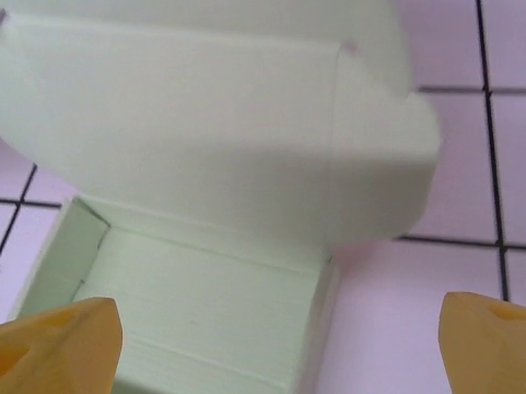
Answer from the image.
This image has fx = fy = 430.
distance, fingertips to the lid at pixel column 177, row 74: 10 cm
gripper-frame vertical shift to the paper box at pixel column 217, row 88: Up: 2 cm
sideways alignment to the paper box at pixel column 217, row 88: Left: 2 cm
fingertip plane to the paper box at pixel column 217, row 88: 9 cm
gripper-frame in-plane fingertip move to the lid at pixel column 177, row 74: Left: 4 cm, up: 3 cm
